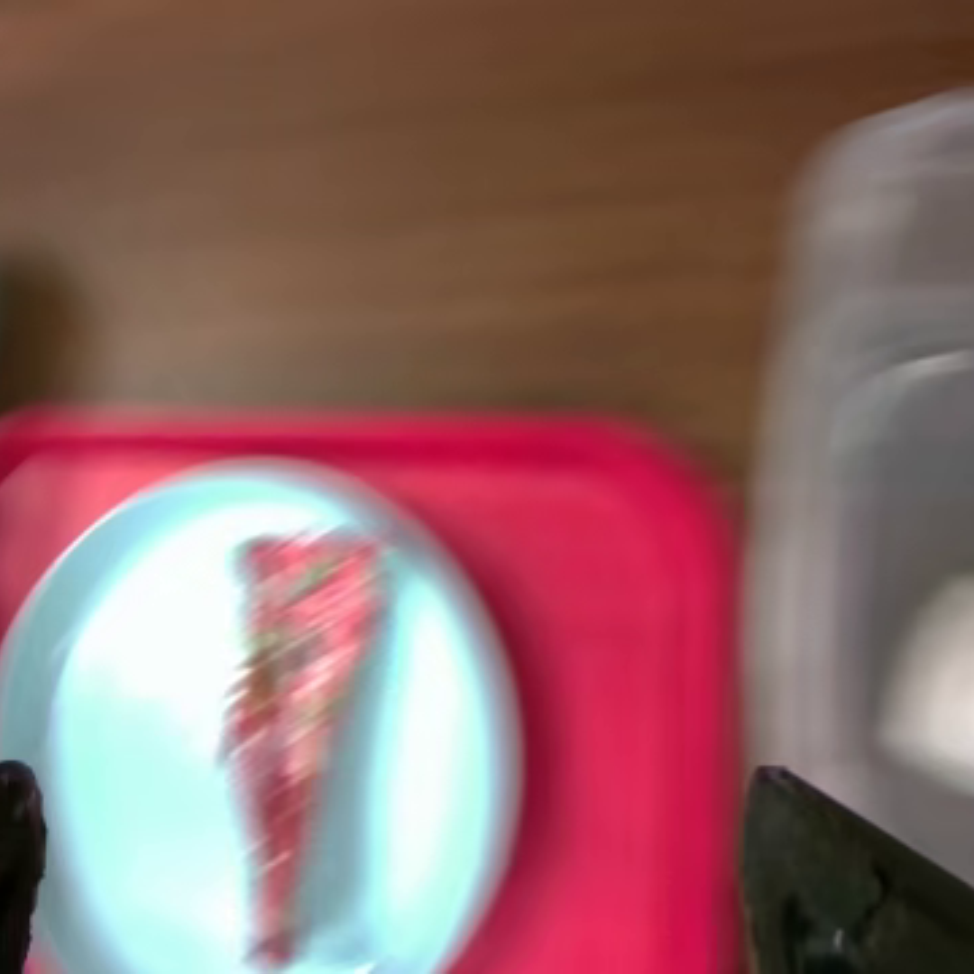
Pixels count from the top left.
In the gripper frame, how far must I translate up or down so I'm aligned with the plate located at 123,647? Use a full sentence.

The gripper's vertical error to the plate located at 123,647, expressed in its own frame, is 113 millimeters down.

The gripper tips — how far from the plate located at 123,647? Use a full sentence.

The plate located at 123,647 lies roughly 240 millimeters from the fingertips.

